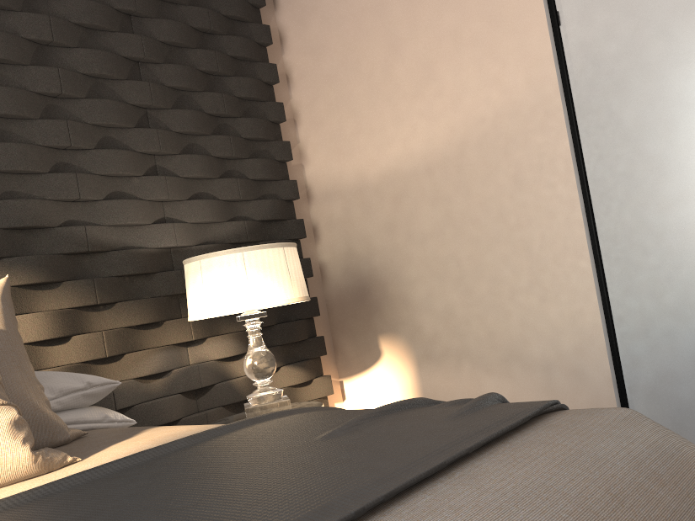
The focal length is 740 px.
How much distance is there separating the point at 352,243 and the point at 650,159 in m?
1.53

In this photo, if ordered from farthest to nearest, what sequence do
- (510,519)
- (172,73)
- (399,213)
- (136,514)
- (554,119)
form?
(399,213) > (172,73) > (554,119) > (136,514) > (510,519)

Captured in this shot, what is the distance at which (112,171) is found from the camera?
2.97 metres

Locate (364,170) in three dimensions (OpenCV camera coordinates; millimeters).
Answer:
(87, -448, 3699)

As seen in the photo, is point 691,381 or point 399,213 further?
point 399,213

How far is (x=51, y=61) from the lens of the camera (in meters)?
2.90

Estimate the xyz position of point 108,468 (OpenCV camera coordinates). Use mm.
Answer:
(-399, 349, 1270)

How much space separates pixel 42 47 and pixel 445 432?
2.39 meters

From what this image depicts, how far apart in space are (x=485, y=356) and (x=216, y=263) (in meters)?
1.33

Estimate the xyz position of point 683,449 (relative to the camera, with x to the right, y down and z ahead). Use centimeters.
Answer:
(58, 33, 124)

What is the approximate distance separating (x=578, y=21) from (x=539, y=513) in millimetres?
2571

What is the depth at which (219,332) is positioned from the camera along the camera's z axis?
129 inches

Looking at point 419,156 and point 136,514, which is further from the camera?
point 419,156

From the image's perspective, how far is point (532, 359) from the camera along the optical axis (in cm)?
318

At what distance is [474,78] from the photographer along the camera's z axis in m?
3.26

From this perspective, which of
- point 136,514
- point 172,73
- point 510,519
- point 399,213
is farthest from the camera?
point 399,213

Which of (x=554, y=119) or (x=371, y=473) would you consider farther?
(x=554, y=119)

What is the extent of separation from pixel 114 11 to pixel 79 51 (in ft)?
0.93

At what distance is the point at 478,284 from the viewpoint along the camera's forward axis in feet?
10.9

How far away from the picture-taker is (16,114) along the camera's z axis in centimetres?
271

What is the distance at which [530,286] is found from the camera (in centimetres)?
316

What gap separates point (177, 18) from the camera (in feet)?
11.2

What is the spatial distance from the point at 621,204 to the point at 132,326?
1995 millimetres
